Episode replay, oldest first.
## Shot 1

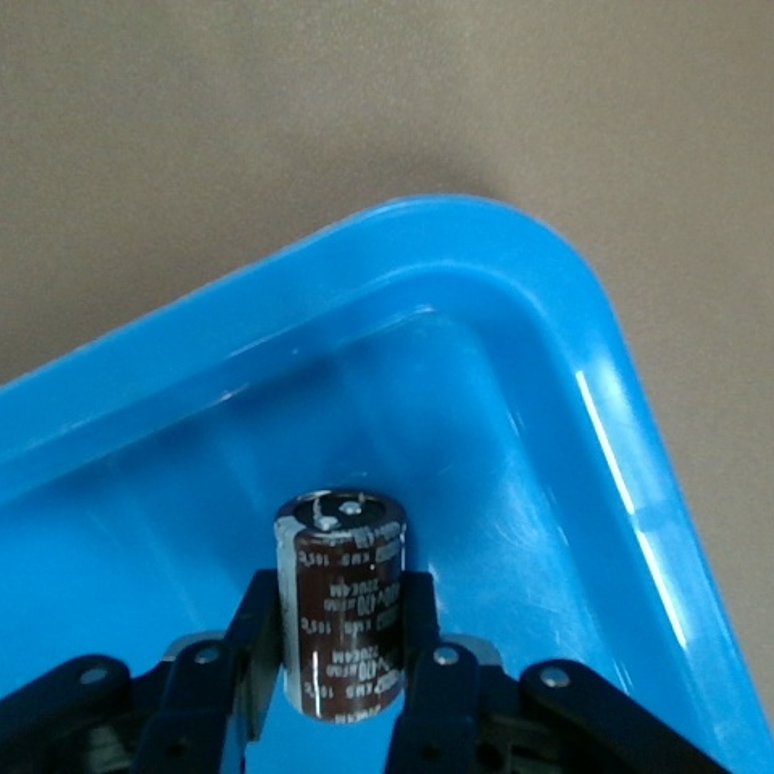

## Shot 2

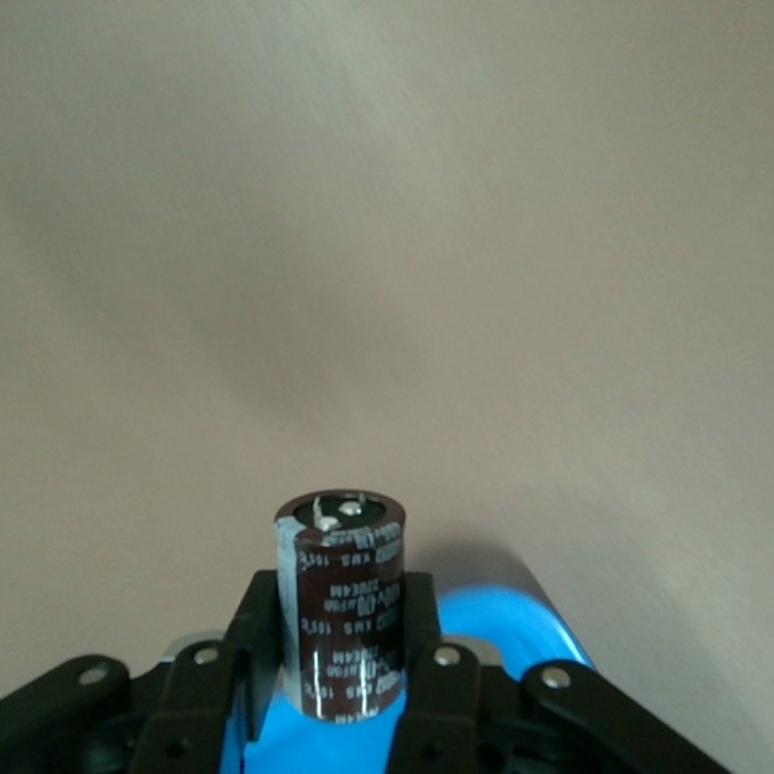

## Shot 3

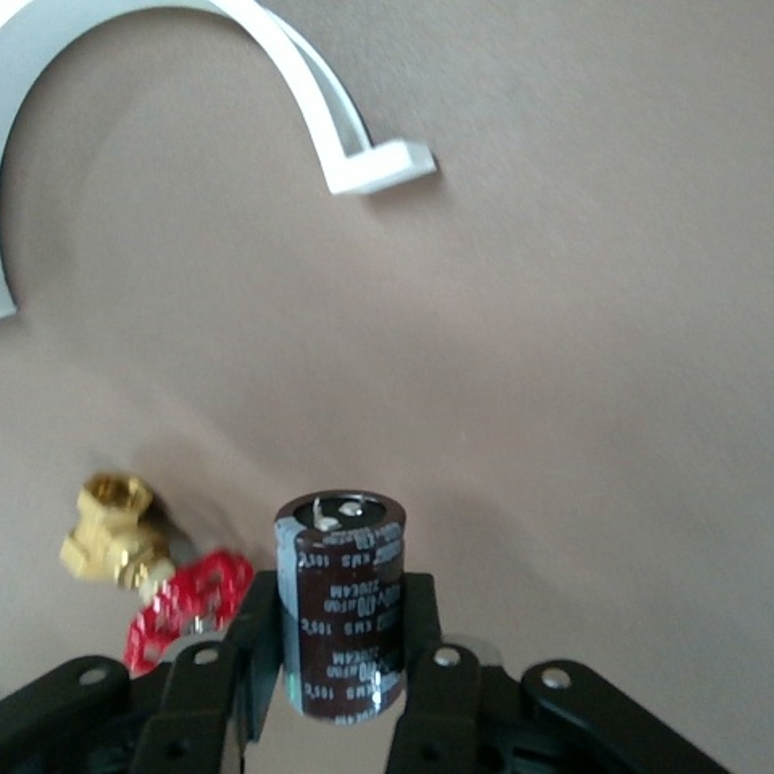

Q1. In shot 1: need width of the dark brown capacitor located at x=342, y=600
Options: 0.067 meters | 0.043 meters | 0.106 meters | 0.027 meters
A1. 0.027 meters

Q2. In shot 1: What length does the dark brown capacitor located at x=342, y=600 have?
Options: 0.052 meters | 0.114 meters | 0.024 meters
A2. 0.052 meters

